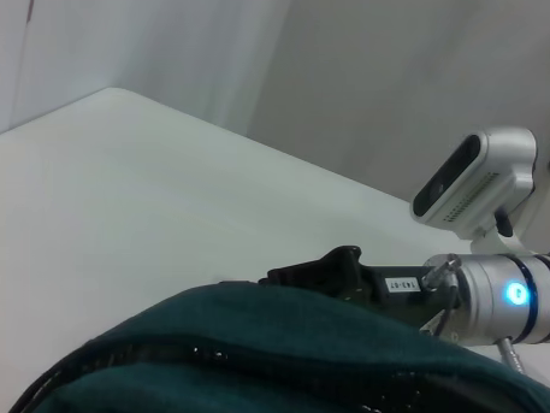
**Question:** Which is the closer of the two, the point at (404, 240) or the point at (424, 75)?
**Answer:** The point at (404, 240).

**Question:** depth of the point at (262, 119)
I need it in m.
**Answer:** 1.62 m.

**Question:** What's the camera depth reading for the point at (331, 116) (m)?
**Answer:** 1.58 m.

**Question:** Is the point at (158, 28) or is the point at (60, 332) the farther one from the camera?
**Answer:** The point at (158, 28).

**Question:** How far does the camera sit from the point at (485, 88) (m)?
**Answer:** 1.49 m.

